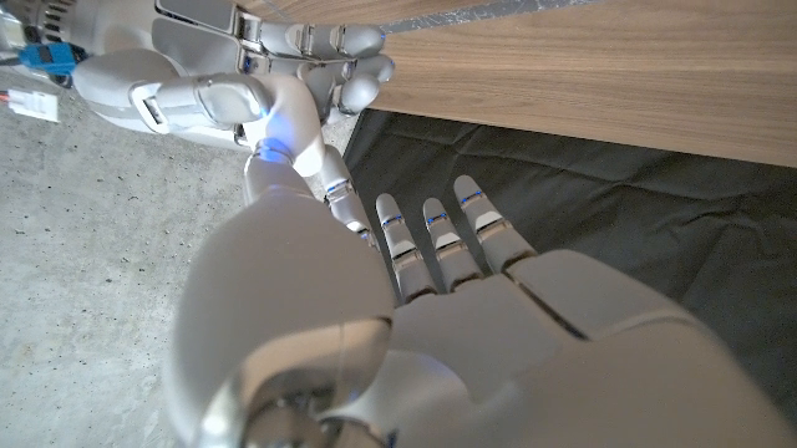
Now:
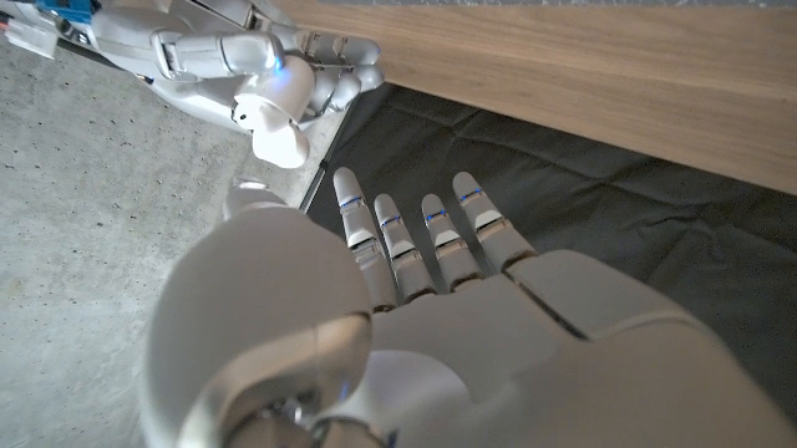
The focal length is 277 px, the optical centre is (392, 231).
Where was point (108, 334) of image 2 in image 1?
[119, 393]
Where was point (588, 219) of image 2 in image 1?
[611, 224]
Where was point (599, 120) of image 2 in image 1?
[610, 120]
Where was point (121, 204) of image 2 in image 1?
[129, 258]
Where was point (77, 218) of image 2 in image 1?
[87, 276]
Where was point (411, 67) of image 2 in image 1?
[408, 93]
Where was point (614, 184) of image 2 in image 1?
[635, 185]
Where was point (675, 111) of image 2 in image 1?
[695, 100]
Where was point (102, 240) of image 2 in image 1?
[112, 296]
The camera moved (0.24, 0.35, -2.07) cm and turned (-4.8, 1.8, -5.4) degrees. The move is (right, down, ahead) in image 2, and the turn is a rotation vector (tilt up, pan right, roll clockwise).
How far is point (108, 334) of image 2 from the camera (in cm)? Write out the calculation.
Match in image 1: (119, 393)
Lens distortion: small, but non-square pixels can throw off triangulation
Depth ≈ 73.5 cm
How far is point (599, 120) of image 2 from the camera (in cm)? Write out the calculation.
Match in image 1: (610, 120)
Lens distortion: small, but non-square pixels can throw off triangulation
Depth ≈ 38.7 cm
